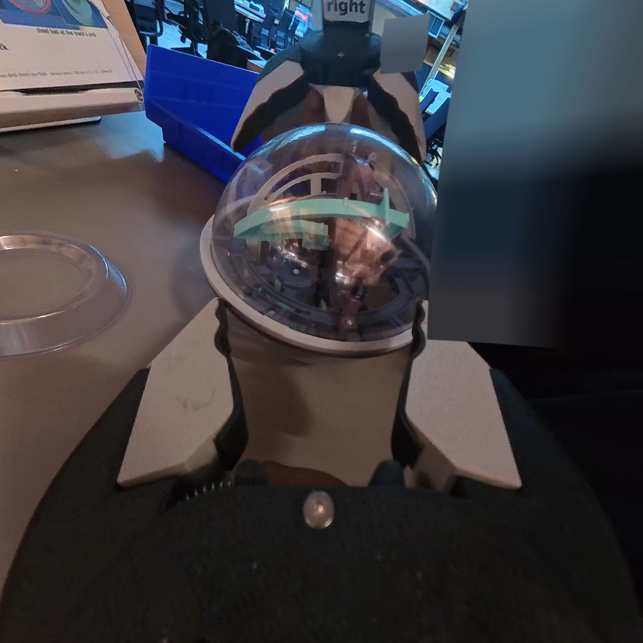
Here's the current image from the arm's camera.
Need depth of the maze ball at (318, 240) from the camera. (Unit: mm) 122 millimeters
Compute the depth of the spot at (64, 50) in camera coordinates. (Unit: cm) 27.7 centimeters
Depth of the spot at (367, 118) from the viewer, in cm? 24.5 centimeters
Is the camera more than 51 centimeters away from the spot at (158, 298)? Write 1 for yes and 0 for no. 0
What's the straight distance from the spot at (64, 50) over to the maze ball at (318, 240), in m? 0.388 meters
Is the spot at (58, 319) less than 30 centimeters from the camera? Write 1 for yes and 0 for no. 1
